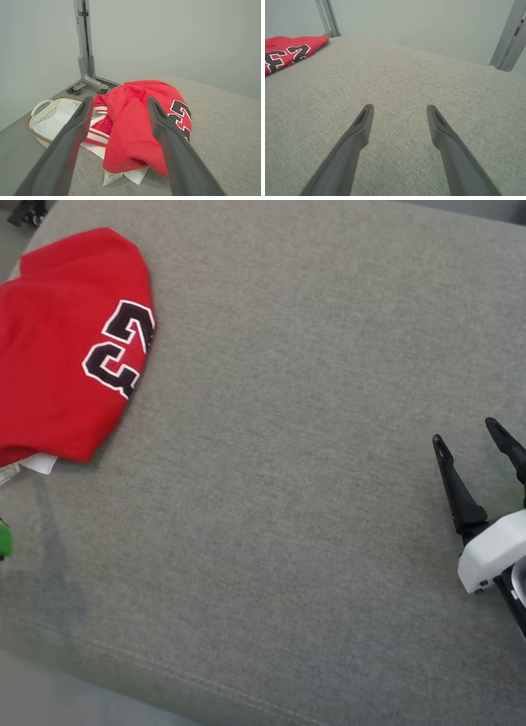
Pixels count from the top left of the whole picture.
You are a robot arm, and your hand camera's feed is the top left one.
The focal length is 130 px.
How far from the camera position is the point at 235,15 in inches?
20.08

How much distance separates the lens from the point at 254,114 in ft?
1.014

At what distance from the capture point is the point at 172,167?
2.64 inches

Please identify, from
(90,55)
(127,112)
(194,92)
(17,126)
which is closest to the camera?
(127,112)

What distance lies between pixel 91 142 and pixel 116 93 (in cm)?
10.7

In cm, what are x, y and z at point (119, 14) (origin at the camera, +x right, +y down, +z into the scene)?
(-5.5, -43.2, 66.7)

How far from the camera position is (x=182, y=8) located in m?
0.560

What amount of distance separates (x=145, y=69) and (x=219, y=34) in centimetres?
36.9

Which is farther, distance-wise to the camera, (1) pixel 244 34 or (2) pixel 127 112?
(1) pixel 244 34

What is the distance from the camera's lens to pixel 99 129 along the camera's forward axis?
21.9 centimetres

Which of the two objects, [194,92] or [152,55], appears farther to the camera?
[152,55]

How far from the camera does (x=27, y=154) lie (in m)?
0.469

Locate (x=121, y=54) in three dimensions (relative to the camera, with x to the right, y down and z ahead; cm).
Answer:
(-5.5, -26.0, 79.2)

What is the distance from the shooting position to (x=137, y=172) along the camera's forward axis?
18.8 centimetres

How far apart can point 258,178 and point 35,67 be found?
2.537 ft

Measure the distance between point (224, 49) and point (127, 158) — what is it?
0.643 metres

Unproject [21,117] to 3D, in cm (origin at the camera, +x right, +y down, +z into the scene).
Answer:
(-52.4, 9.4, 58.4)

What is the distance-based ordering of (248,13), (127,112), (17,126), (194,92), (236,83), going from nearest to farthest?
1. (127,112)
2. (194,92)
3. (248,13)
4. (17,126)
5. (236,83)

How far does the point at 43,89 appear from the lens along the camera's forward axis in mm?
647

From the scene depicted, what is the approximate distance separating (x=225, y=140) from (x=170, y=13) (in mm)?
562

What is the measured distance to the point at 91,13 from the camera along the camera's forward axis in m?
0.722

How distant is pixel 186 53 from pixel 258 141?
49.4 centimetres
